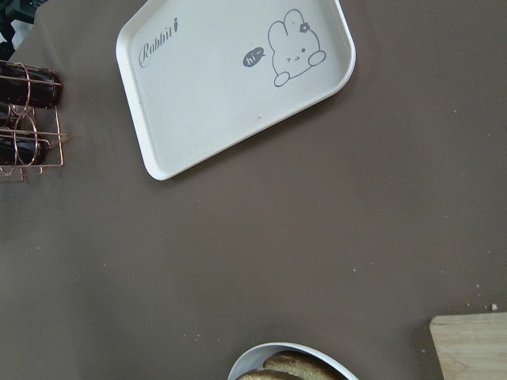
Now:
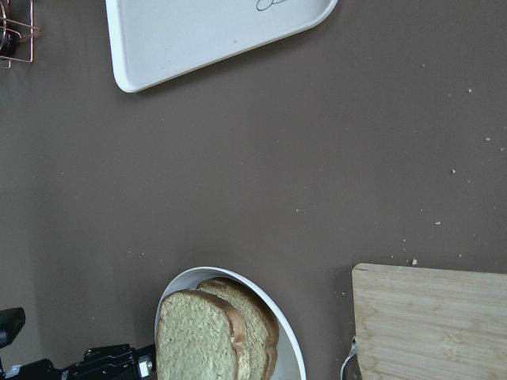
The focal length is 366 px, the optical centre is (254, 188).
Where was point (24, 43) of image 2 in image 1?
[53, 149]
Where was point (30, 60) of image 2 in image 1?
[60, 164]
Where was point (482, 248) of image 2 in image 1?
out of view
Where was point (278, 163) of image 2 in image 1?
[325, 226]
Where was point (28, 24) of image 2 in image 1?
[55, 132]
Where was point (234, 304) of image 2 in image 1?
[306, 378]
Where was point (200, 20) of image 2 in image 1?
[221, 103]
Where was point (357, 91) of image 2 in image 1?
[392, 145]
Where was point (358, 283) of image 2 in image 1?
[439, 339]
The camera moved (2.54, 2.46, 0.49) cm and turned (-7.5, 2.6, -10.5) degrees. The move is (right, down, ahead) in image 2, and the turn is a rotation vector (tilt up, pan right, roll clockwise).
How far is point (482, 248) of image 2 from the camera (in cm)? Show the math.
Same point in image 1: out of view, so can't triangulate
Depth by eye ≈ 26.4 cm
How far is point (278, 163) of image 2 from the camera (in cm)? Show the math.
Same point in image 1: (325, 226)
Lens distortion: small
Without the rotation = (325, 226) rotated by (7.5, -2.6, 10.5) degrees = (304, 189)
Parallax in x = 304 - 278 = 26 px
Pixels from centre = 304 - 254 = 50 px
Depth = (focal length · move right - pixels from centre · move ahead) / parallax = (366 · 2.54 - 50 · 0.49) / 26 = (929.64 - 24.5) / 26 = 905.14 / 26 = 34.8 cm
